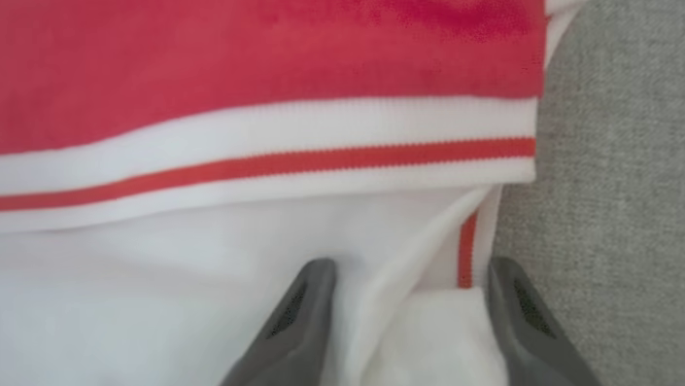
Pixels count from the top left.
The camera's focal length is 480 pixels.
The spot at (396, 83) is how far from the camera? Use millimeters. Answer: approx. 88 millimeters
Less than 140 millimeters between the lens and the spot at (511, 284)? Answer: yes
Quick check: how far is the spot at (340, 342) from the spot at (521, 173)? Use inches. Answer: approx. 2 inches
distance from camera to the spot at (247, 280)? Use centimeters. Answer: approx. 10 centimeters
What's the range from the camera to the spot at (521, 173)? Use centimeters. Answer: approx. 8 centimeters
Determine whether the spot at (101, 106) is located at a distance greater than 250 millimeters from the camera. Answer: no
